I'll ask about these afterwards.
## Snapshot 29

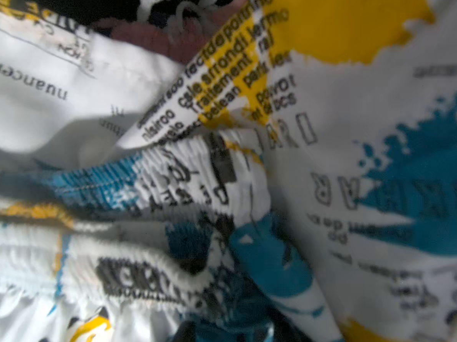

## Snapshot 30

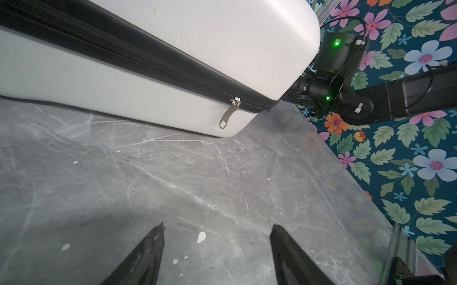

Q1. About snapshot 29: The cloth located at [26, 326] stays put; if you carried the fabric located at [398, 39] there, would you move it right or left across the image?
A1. Left.

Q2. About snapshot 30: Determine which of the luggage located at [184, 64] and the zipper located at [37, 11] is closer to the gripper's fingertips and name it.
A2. The luggage.

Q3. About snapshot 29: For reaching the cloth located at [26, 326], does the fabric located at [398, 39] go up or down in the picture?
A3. Down.

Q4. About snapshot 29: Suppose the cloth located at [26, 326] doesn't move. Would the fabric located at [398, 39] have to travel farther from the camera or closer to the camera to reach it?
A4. Farther.

